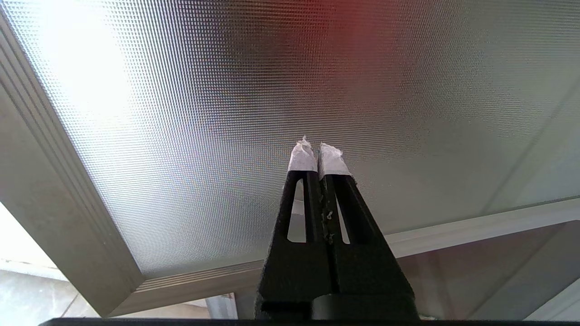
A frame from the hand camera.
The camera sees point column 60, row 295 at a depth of 111 centimetres.
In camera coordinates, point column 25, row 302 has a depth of 108 centimetres.
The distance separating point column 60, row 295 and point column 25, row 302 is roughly 11 centimetres.
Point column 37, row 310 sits 107 centimetres from the camera.
